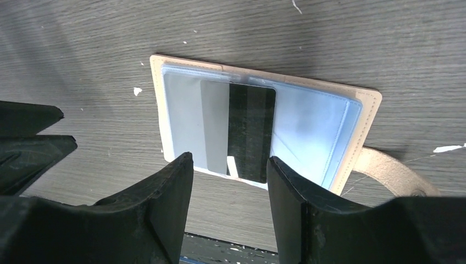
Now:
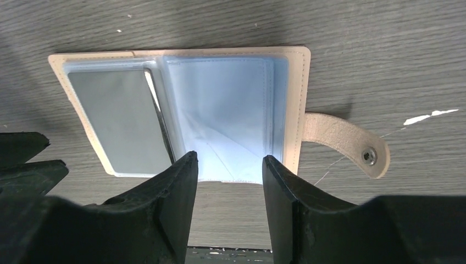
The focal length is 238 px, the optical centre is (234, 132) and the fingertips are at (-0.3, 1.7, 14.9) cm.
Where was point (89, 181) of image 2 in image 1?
[137, 165]
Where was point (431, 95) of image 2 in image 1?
[464, 127]
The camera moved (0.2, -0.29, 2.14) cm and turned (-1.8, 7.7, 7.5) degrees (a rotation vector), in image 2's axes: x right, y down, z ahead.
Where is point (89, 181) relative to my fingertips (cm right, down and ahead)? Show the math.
In image 1: (137, 165)
Lens distortion: small
Without the rotation = (137, 165) rotated by (1.8, -7.7, -7.5) degrees = (103, 175)
Parallax in x = 103 - 89 = 14 px
Pixels from centre = 103 - 234 = -131 px
Depth = (focal length · move right - pixels from centre · move ahead) / parallax = (238 · 0.2 - (-131) · 2.14) / 14 = (47.6 - (-280.34)) / 14 = 327.94 / 14 = 23.4 cm
Right of the camera = (x - centre x) · depth / focal length = (89 - 234) · 23.4 / 238 = -14.3 cm
Down from the camera = (y - centre y) · depth / focal length = (181 - 132) · 23.4 / 238 = 4.8 cm
Offset = (right, down, depth) - fingertips = (-14.3, 4.8, 23.4) - (-0.3, 1.7, 14.9) = (-14.0, 3.1, 8.5) cm
Is that point where the fingertips would close? no
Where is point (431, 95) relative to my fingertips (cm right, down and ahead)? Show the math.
In image 1: (464, 127)
Lens distortion: small
Without the rotation = (464, 127) rotated by (1.8, -7.7, -7.5) degrees = (407, 96)
Parallax in x = 407 - 431 = -24 px
Pixels from centre = 407 - 234 = 173 px
Depth = (focal length · move right - pixels from centre · move ahead) / parallax = (238 · 0.2 - 173 · 2.14) / (-24) = (47.6 - 370.22) / (-24) = -322.62 / (-24) = 13.4 cm
Right of the camera = (x - centre x) · depth / focal length = (431 - 234) · 13.4 / 238 = 11.1 cm
Down from the camera = (y - centre y) · depth / focal length = (95 - 132) · 13.4 / 238 = -2.1 cm
Offset = (right, down, depth) - fingertips = (11.1, -2.1, 13.4) - (-0.3, 1.7, 14.9) = (11.4, -3.8, -1.5) cm
Is that point where the fingertips would close? no
